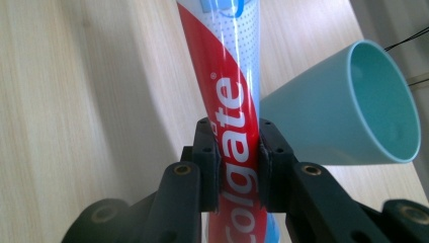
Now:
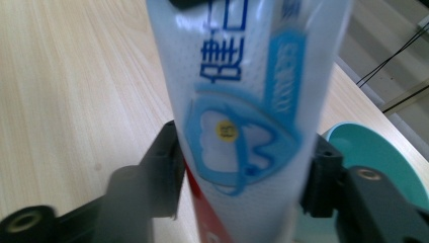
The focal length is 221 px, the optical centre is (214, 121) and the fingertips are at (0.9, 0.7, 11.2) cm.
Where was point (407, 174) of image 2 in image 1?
[405, 108]
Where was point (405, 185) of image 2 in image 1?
[399, 121]
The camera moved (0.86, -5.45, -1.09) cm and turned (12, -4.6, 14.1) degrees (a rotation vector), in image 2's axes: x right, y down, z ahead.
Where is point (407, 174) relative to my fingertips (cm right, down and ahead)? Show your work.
In image 1: (405, 108)
Lens distortion: small
With the camera's turn undone = (405, 108) rotated by (-12, 4.6, -14.1) degrees = (431, 103)
Disparity in y = 103 - 174 = -71 px
Pixels from centre = 103 - 121 = -18 px
Depth = (focal length * move down - pixels from centre * move ahead) / disparity = (221 * (-5.45) - (-18) * (-1.09)) / (-71) = (-1204.45 - 19.62) / (-71) = -1224.07 / (-71) = 17.2 cm
Right of the camera: about 15.2 cm
Down from the camera: about 4.2 cm
From the fingertips = (right, down, depth) - fingertips = (15.2, 4.2, 17.2) - (0.9, 0.7, 11.2) = (14.3, 3.5, 6.0) cm
Between the fingers? no
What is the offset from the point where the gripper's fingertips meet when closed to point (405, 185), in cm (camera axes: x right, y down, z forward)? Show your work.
In image 1: (399, 121)
Lens distortion: small
With the camera's turn undone = (399, 121) rotated by (-12, 4.6, -14.1) degrees = (431, 118)
Disparity in y = 118 - 185 = -67 px
Pixels from centre = 118 - 121 = -3 px
Depth = (focal length * move down - pixels from centre * move ahead) / disparity = (221 * (-5.45) - (-3) * (-1.09)) / (-67) = (-1204.45 - 3.27) / (-67) = -1207.72 / (-67) = 18.0 cm
Right of the camera: about 15.8 cm
Down from the camera: about 5.3 cm
From the fingertips = (right, down, depth) - fingertips = (15.8, 5.3, 18.0) - (0.9, 0.7, 11.2) = (14.9, 4.6, 6.8) cm
Between the fingers? no
